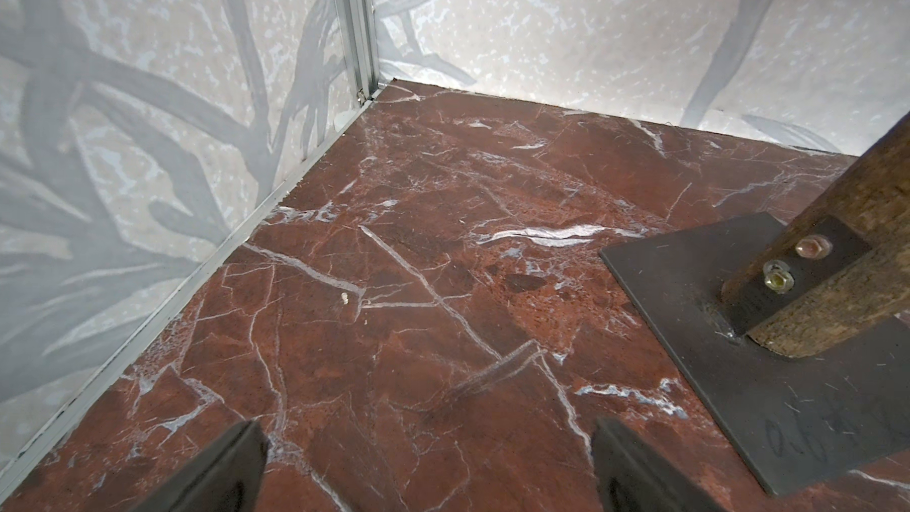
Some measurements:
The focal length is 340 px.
- the dark base plate @ x=814, y=415 sideways distance from gripper (m): right 0.199
- the dark base plate @ x=814, y=415 z-depth (m): 0.172
